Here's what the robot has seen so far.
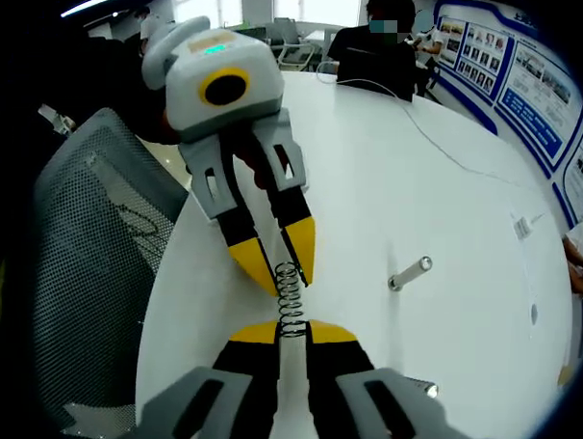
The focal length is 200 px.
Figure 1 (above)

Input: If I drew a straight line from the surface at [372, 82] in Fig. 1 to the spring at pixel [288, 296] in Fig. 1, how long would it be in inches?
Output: 22.0 inches
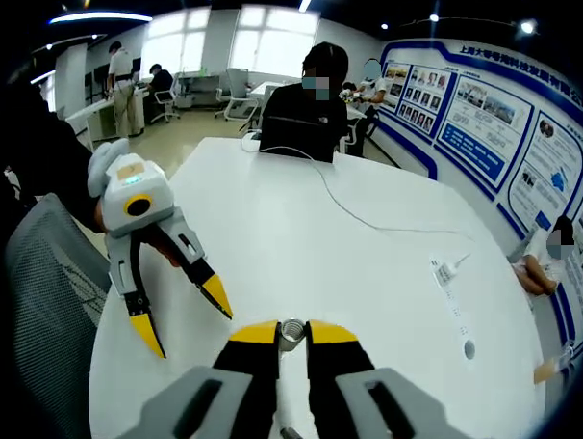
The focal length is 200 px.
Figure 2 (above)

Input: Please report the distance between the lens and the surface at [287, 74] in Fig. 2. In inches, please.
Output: 137.6 inches
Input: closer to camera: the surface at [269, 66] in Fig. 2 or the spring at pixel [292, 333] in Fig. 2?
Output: The spring at pixel [292, 333] in Fig. 2
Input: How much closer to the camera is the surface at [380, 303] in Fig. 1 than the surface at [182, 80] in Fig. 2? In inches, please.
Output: 112.1 inches
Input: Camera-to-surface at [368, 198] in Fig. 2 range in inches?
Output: 19.3 inches
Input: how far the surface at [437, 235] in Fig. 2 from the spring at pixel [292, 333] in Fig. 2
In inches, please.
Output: 19.8 inches
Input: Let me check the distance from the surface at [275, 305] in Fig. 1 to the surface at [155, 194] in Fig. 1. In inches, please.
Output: 7.4 inches
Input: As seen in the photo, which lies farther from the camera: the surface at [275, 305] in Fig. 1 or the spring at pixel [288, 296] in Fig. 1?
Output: The surface at [275, 305] in Fig. 1
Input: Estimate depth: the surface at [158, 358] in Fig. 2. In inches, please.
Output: 6.0 inches
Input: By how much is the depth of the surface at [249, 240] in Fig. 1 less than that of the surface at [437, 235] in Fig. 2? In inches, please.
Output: 12.0 inches
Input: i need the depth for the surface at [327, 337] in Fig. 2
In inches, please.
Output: 3.2 inches
